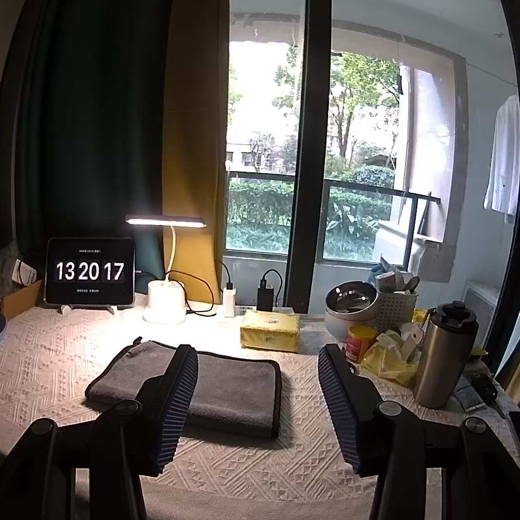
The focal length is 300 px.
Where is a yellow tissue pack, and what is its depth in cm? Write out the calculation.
Position in the image: (262, 329)
Edge pixels: (240, 328), (298, 333)
Apparent span = sqrt((298 - 240)**2 + (333 - 328)**2) = 58 px
True span ~ 11.7 cm
Depth = focal length * true span / apparent span = 300 * 11.7 / 58 = 60.5 cm
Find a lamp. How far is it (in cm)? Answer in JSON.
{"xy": [165, 307], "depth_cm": 71.2}
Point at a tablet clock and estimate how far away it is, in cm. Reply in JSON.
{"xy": [89, 272], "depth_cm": 69.2}
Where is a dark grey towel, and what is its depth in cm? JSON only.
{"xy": [236, 394], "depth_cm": 44.8}
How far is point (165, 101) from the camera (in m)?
0.580
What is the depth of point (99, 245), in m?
0.714
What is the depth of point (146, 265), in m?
0.754
